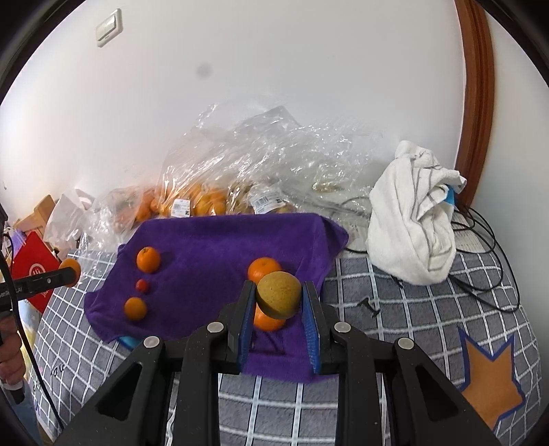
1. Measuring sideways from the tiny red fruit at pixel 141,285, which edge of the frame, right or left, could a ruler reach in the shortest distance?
Left
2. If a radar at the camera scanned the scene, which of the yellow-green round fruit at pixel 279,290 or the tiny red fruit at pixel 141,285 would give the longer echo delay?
The tiny red fruit
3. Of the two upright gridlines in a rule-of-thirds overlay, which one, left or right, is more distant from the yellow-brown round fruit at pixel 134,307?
Right
